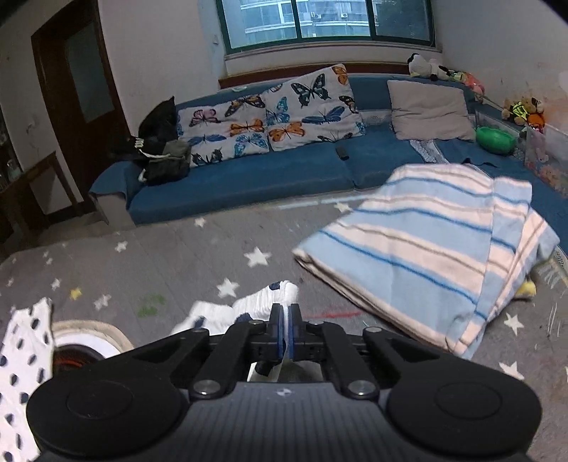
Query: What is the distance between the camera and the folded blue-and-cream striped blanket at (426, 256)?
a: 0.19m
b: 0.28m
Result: a: 0.19m
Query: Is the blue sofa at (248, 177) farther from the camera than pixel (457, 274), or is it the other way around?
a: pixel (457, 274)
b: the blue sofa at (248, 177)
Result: b: the blue sofa at (248, 177)
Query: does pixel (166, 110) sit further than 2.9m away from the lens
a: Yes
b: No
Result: b: No
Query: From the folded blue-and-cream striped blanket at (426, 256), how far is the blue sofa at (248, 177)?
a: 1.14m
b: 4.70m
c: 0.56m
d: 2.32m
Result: a: 1.14m
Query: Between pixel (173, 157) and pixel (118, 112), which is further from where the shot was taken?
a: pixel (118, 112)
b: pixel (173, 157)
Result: a: pixel (118, 112)
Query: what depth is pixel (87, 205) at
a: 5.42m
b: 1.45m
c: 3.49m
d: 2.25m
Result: d: 2.25m
